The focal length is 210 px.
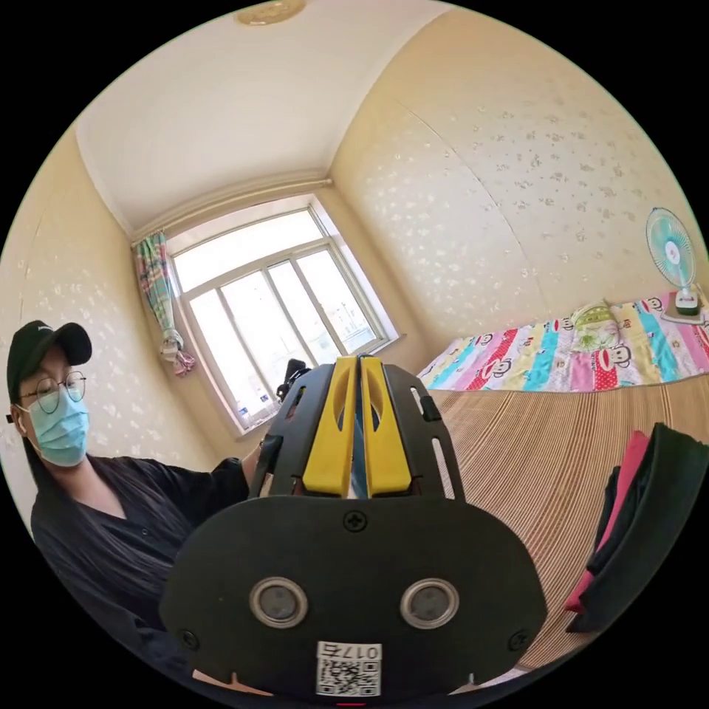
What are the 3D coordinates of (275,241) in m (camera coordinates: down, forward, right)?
(-1.240, 1.855, -0.782)

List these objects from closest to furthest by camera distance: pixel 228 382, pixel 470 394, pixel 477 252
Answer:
pixel 470 394, pixel 477 252, pixel 228 382

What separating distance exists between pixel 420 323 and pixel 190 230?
7.933 feet

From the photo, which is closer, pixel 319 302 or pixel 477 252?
pixel 477 252

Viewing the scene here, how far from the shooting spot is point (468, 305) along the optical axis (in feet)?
4.736

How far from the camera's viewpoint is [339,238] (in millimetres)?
1914

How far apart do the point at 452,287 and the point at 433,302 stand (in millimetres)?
256

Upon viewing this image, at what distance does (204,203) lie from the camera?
1315 millimetres

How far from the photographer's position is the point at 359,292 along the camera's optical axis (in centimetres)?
207.7

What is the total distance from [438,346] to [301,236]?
1.837 m

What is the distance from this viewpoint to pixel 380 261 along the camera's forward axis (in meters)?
1.994

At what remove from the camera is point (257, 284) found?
1.744m

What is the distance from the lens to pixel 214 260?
5.287 ft

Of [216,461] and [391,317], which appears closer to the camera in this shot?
[216,461]

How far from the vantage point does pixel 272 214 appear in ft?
6.012

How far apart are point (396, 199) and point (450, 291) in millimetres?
911

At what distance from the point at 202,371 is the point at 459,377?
1.767 meters

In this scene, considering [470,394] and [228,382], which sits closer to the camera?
[470,394]

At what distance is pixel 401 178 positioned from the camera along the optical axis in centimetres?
125.6

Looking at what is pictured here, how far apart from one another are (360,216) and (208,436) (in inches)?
96.93

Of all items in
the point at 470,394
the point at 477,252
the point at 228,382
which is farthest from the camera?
the point at 228,382

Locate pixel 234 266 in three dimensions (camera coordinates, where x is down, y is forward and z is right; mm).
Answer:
(-916, 1681, -1121)

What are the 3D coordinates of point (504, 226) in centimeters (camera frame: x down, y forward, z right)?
(-82.7, 89.6, 93.5)
